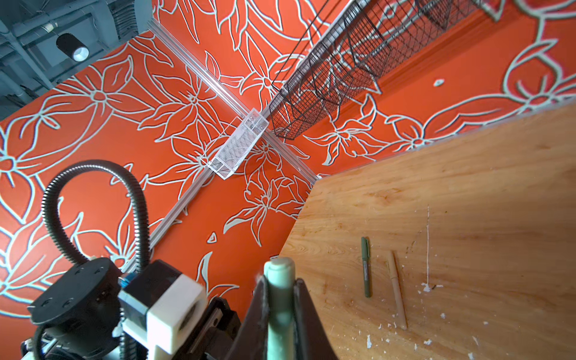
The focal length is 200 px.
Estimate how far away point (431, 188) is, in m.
0.472
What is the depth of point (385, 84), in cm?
54.1
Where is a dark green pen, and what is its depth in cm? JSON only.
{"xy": [364, 240], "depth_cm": 51.5}
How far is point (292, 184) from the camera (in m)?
0.998
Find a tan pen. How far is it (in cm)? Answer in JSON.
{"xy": [393, 270], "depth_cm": 41.5}
